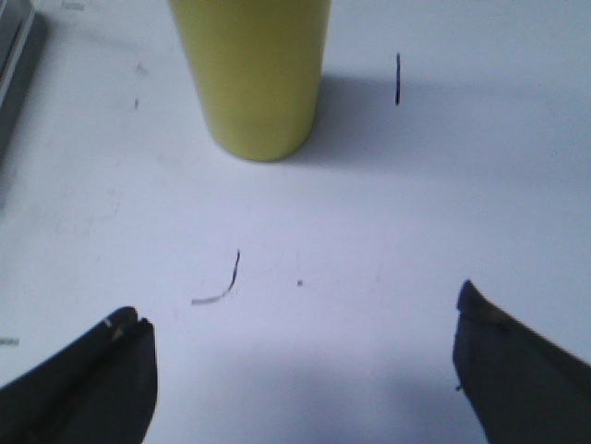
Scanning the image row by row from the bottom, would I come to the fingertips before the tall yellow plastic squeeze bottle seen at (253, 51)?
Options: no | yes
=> yes
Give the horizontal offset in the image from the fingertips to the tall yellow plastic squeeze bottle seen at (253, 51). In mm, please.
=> left: 18 mm
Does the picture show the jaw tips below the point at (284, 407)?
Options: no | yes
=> no
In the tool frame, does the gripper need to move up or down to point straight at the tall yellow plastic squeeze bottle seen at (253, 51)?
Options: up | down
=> up
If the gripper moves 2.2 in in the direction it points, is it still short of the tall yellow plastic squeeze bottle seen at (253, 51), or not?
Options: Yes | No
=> Yes
